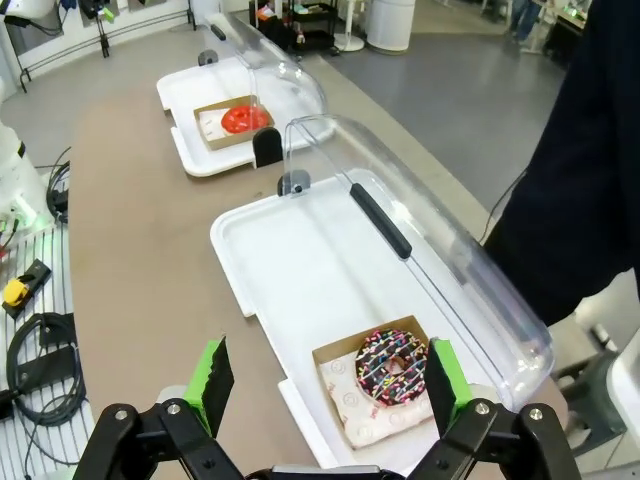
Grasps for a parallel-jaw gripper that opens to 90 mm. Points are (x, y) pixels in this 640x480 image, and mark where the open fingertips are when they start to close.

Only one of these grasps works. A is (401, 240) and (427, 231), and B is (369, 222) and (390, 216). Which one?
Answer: B

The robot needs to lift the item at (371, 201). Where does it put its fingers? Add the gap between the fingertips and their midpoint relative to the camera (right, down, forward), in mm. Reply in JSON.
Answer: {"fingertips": [[367, 226], [399, 223]], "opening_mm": 36, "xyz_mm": [58, -21, 326]}

